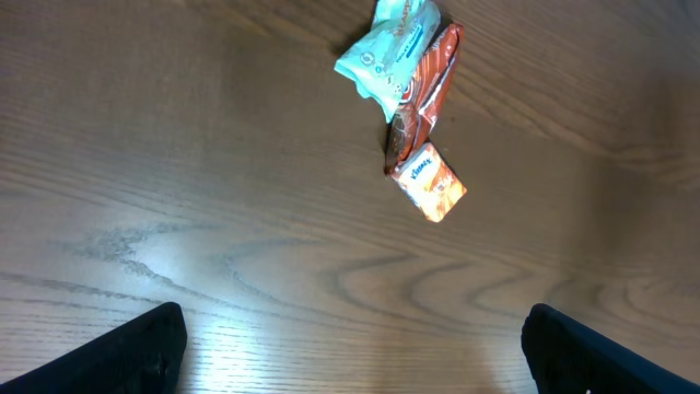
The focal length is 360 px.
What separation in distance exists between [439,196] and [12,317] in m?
0.394

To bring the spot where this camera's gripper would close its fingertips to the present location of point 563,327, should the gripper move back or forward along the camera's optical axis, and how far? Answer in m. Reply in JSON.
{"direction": "back", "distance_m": 0.017}

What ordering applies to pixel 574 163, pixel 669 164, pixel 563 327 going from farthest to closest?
pixel 669 164, pixel 574 163, pixel 563 327

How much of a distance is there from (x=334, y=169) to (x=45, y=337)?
29.1cm

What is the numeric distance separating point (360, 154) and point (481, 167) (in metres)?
0.160

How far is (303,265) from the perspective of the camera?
370 millimetres

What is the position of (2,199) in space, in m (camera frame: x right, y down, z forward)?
(-0.274, 0.001, 0.276)

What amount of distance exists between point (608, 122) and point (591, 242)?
176mm

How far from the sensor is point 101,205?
299 mm

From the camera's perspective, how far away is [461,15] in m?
0.397

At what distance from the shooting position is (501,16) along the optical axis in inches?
16.38

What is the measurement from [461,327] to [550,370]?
1.325 ft

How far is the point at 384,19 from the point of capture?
0.342 meters

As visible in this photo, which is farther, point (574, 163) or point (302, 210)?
point (574, 163)

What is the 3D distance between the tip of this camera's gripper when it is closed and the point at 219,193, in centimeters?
26.9

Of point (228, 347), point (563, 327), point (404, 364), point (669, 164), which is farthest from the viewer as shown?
point (669, 164)

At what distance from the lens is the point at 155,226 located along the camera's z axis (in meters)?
0.316

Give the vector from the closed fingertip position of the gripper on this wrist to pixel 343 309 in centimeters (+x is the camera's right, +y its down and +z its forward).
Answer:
(-0.9, 8.9, 29.8)

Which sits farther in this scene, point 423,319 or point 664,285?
point 664,285

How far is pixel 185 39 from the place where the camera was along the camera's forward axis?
30.5 centimetres

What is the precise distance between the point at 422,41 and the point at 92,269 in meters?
0.364

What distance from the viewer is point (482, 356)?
476mm

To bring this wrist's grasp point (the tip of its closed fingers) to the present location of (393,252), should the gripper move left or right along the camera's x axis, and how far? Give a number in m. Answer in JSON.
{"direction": "right", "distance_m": 0.047}

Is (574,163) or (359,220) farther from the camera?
(574,163)

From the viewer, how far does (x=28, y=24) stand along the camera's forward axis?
10.54 inches

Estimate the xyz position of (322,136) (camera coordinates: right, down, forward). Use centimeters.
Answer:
(-3.1, -6.2, 35.8)

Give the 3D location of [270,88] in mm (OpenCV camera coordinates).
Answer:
(-77, -104, 335)
